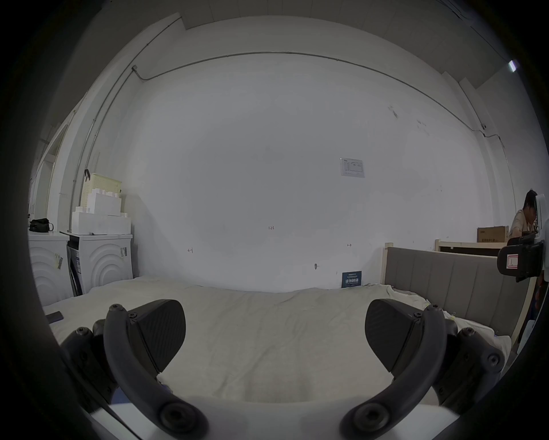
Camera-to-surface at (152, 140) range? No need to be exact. 4 feet
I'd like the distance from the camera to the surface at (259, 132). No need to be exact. 4 feet
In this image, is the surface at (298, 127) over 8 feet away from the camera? no
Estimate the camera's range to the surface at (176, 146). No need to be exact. 4 feet
